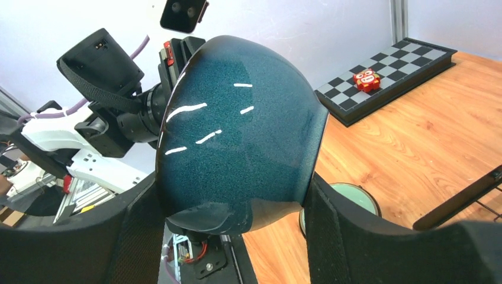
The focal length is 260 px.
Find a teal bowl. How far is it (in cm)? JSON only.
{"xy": [246, 115], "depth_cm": 11.0}
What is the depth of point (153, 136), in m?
0.29
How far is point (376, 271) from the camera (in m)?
0.06
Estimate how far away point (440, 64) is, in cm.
61.9
